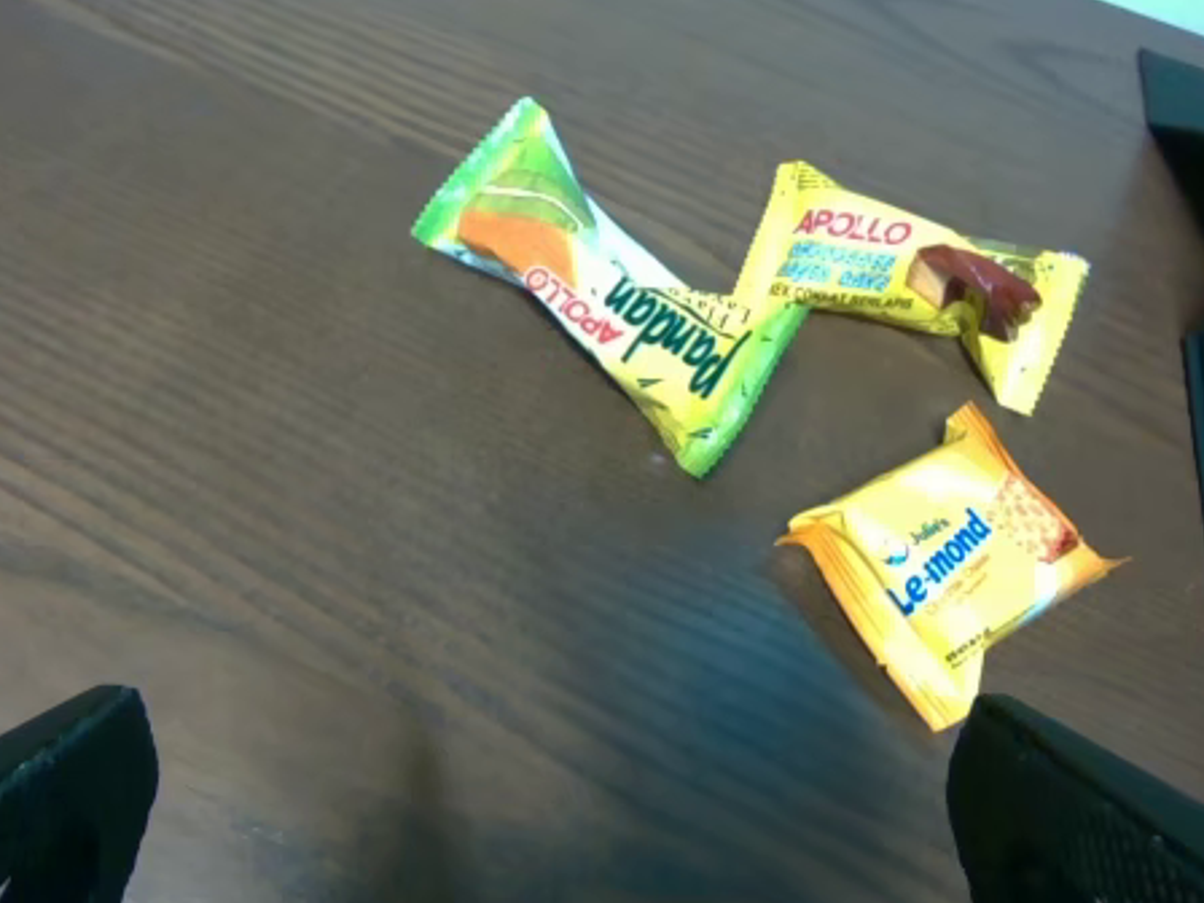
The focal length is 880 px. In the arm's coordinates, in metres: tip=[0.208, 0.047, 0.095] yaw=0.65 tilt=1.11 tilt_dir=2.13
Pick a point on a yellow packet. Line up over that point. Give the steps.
Yellow packet: at (950, 549)
Spot straight below the gripper: (456, 899)
Error right in the image ≈ 0.117 m
Error up in the image ≈ 0.078 m
Image right, in the arm's axes = (cos(yaw), sin(yaw)) = (cos(0.65), sin(0.65)) = (0.796, 0.605)
Image up, in the arm's axes = (-sin(yaw), cos(yaw)) = (-0.605, 0.796)
Move = error right · image right + error up · image up = 0.117 · (0.796, 0.605) + 0.078 · (-0.605, 0.796) = (0.046, 0.133) m
Goal = tip + move = (0.208, 0.047) + (0.046, 0.133) = (0.254, 0.180) m
Length of the move = √(0.046² + 0.133²) = 0.141 m
Lined up to begin with (within 0.02 m)? 0.141 ≥ 0.02, so no
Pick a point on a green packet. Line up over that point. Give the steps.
Green packet: at (686, 345)
Spot straight below the gripper: (456, 899)
Error right in the image ≈ 0.052 m
Error up in the image ≈ 0.133 m
Image right, in the arm's axes = (cos(yaw), sin(yaw)) = (cos(0.65), sin(0.65)) = (0.796, 0.605)
Image up, in the arm's axes = (-sin(yaw), cos(yaw)) = (-0.605, 0.796)
Move = error right · image right + error up · image up = 0.052 · (0.796, 0.605) + 0.133 · (-0.605, 0.796) = (-0.039, 0.137) m
Goal = tip + move = (0.208, 0.047) + (-0.039, 0.137) = (0.169, 0.184) m
Length of the move = √((-0.039)² + 0.137²) = 0.142 m
Lined up to begin with (within 0.02 m)? 0.142 ≥ 0.02, so no
